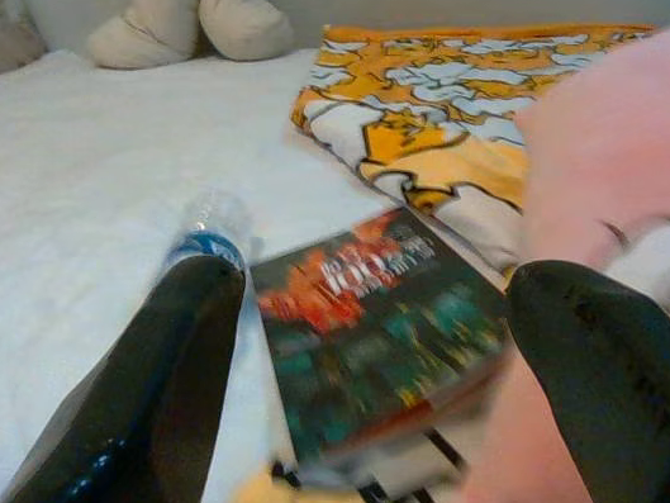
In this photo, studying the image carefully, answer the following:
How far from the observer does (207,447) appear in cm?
8.0

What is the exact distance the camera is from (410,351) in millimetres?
290

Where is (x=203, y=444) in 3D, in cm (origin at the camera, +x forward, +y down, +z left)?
(7.8, 2.9, 2.0)

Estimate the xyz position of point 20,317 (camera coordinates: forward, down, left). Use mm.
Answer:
(400, 51, 242)

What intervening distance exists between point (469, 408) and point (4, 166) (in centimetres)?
67.4

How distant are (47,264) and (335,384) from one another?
313 mm

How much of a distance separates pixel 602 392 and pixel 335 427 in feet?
0.704

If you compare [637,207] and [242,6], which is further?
[242,6]

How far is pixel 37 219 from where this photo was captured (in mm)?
535

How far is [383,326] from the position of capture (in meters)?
0.316

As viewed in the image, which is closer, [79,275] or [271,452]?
[271,452]

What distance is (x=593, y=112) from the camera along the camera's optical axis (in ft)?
0.992

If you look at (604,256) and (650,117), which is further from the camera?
(650,117)

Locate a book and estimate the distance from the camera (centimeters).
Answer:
(371, 332), 31.5 centimeters

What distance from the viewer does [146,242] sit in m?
0.482

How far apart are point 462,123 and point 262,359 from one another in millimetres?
450

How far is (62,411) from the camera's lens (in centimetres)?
6.3

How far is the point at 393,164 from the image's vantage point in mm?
524
